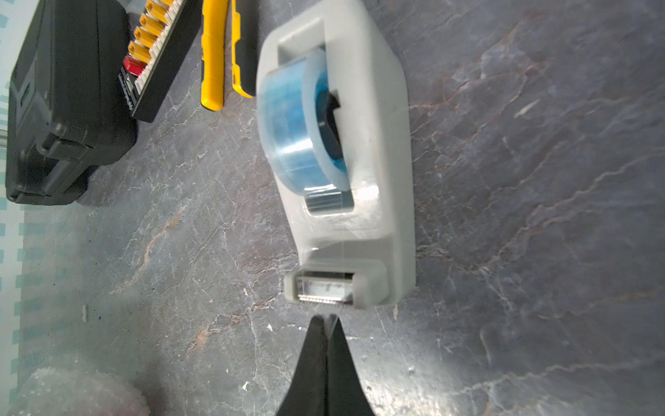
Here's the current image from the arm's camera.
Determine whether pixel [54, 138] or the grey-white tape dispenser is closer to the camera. The grey-white tape dispenser.
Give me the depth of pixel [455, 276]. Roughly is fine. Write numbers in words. Eleven centimetres.
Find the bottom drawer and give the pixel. Bottom drawer not visible.
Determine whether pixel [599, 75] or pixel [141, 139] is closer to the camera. Pixel [599, 75].
